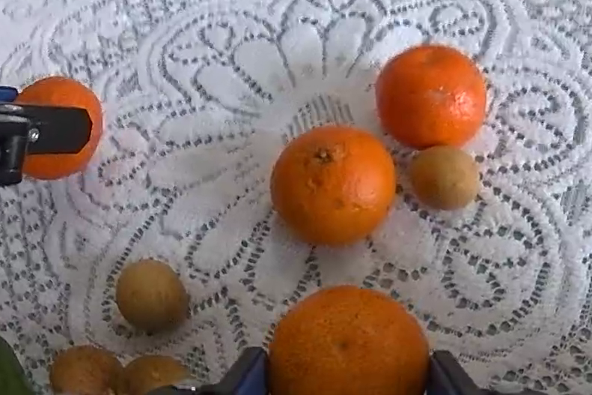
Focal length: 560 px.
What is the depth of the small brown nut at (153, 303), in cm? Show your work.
Physical size ≈ 2.7 cm
Edge pixels: (133, 262), (166, 329)
Size in the image = √((166 − 133)² + (329 − 262)²) = 75 px
Depth = focal length × physical size ÷ size in the image = 560 × 2.7 ÷ 75 = 20.2 cm
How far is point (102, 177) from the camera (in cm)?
24.4
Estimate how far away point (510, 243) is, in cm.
20.4
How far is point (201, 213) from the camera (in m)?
0.228
